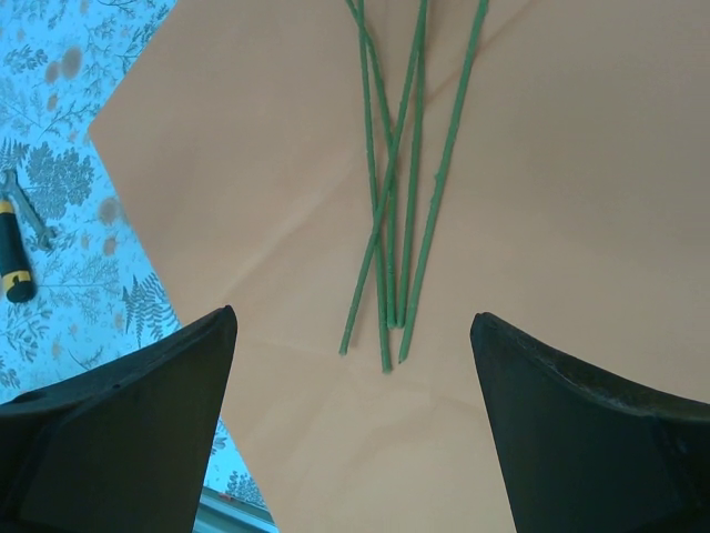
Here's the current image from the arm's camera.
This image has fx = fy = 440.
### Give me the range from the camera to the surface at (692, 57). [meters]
0.242m

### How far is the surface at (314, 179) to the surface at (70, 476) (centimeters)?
30.2cm

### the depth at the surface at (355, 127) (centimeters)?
33.6cm

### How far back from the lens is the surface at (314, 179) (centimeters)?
35.0cm

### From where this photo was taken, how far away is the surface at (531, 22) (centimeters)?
28.2cm

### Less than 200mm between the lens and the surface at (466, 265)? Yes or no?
no

